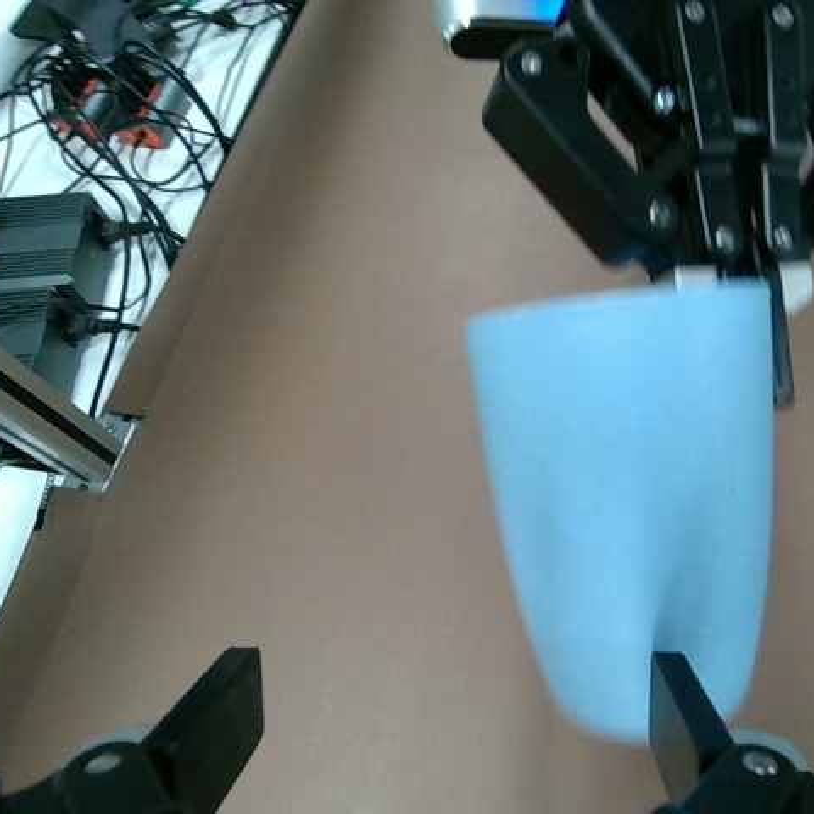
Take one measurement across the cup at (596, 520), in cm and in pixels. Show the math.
True span ≈ 6.4 cm
Endpoints: (500, 531), (770, 501)
Span in pixels = √((770 - 500)² + (531 - 501)²) = 272 px
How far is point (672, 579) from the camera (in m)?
0.148
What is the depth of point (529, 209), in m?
0.729
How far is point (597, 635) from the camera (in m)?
0.155
